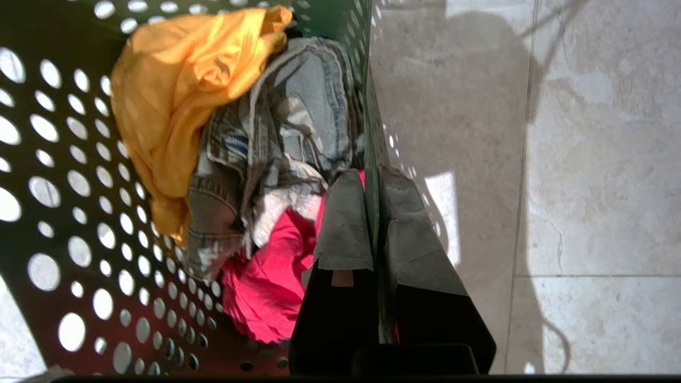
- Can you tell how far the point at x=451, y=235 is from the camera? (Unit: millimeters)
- 464 millimeters.
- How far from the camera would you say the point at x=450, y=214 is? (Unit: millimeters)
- 459 millimeters.
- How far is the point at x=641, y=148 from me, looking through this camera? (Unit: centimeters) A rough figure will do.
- 42 centimeters.
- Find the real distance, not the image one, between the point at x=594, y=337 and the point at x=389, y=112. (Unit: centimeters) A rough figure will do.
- 43 centimeters.
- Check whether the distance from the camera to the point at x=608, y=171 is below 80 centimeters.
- Yep.
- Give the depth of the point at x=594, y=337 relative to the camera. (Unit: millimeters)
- 476 millimeters.
